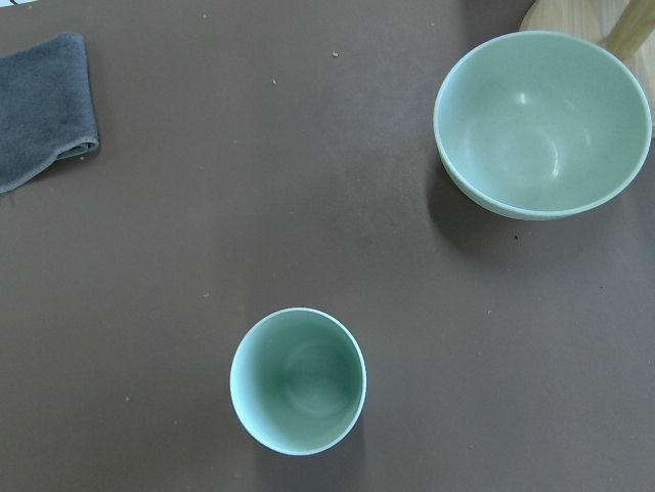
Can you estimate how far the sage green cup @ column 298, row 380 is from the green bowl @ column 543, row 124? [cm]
26.0 centimetres
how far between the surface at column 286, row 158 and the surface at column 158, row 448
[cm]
23.8 centimetres
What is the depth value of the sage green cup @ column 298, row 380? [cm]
33.8 centimetres
